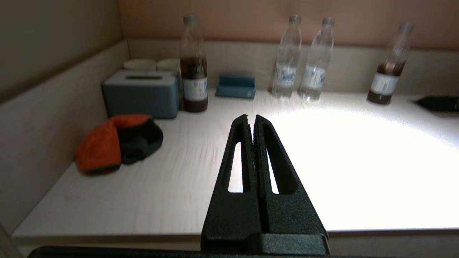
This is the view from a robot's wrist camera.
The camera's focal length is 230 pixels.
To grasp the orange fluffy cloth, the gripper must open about 0.083 m.
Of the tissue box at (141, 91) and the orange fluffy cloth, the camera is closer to the orange fluffy cloth.
